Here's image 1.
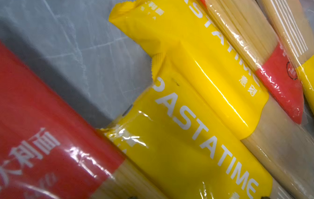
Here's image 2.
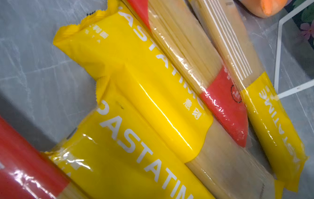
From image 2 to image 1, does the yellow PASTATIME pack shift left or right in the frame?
right
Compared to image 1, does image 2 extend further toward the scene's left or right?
right
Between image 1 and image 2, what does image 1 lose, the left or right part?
right
